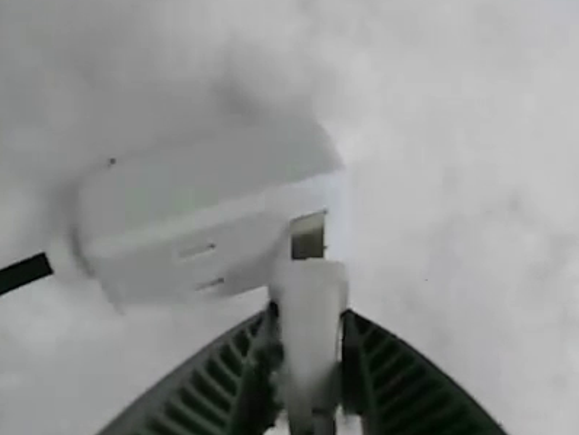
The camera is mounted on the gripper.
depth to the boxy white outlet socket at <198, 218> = 5 inches.
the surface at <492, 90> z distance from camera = 5 inches.
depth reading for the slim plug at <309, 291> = 5 inches.
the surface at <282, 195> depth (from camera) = 5 inches.
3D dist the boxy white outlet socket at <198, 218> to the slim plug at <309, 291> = 1 inch.
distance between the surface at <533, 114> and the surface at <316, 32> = 2 inches.
